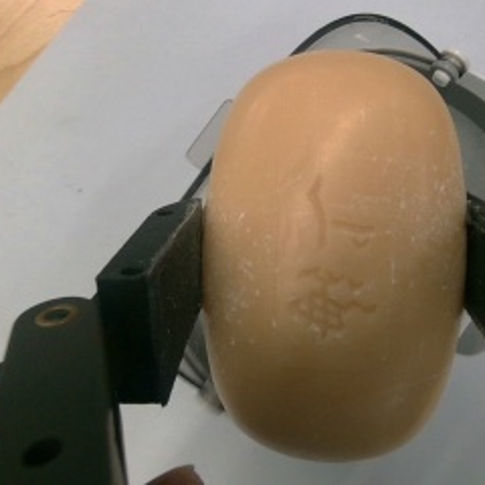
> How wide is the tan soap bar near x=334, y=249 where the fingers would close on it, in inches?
around 2.2 inches
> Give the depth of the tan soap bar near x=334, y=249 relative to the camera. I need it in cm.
around 8.1 centimetres
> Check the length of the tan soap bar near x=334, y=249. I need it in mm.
around 87 millimetres
